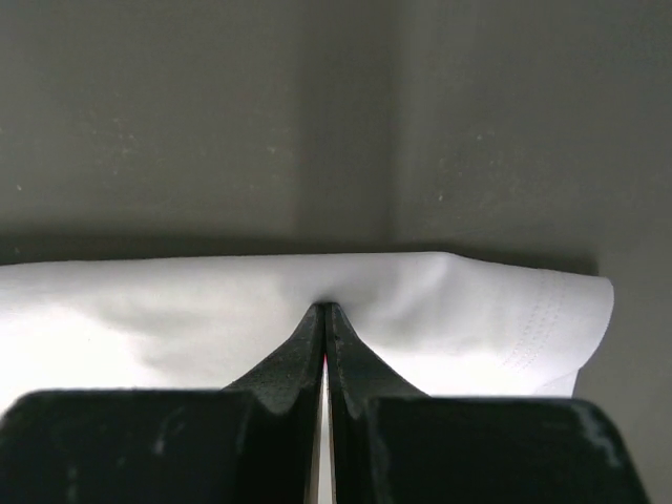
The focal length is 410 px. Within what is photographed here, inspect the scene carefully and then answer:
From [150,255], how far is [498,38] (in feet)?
0.404

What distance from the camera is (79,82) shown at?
11.0 cm

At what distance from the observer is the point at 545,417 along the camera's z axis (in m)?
0.033

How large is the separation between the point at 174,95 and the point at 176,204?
3.4cm

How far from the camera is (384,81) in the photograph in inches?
4.14

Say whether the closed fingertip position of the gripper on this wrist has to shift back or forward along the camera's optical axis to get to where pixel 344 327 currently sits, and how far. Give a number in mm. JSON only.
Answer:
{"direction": "back", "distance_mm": 33}

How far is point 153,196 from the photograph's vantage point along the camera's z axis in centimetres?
12.8

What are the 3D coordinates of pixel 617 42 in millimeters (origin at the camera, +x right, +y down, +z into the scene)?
(67, -51, 97)

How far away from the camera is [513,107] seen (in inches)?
4.21

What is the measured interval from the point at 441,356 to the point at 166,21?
0.421 feet

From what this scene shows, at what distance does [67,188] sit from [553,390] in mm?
188

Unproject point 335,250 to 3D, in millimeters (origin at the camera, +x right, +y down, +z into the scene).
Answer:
(0, -2, 135)

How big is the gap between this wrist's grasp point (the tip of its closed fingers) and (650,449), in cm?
16.5

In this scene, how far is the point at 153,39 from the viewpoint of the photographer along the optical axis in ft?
0.337

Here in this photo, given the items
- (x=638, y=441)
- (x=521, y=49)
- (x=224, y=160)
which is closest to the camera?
(x=521, y=49)

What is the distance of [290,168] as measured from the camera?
120 mm

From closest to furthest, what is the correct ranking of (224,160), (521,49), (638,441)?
(521,49)
(224,160)
(638,441)

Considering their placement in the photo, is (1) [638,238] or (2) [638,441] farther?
(2) [638,441]

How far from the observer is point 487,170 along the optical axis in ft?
0.384

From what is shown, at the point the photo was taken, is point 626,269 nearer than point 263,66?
No

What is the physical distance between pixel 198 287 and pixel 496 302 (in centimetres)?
9.6

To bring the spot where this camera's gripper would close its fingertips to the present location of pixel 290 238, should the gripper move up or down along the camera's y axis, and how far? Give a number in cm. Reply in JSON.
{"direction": "up", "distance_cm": 2.6}

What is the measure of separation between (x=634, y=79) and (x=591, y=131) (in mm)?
15

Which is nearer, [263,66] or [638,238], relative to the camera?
[263,66]

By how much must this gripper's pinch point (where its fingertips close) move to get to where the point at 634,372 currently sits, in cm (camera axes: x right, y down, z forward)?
(12.0, 2.5, 0.9)

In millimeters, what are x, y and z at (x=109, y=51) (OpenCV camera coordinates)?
(-58, -53, 105)

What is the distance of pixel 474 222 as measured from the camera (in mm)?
126
